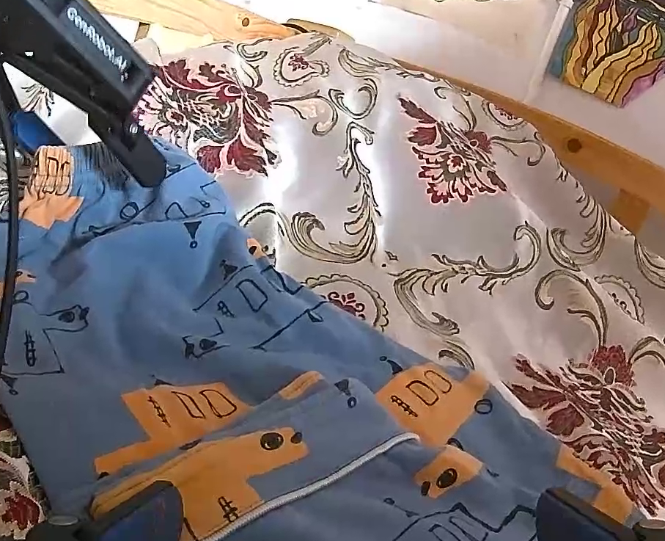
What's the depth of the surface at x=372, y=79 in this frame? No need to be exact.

Close to 55 cm.

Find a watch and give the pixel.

I don't see any watch in this image.

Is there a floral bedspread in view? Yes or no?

yes

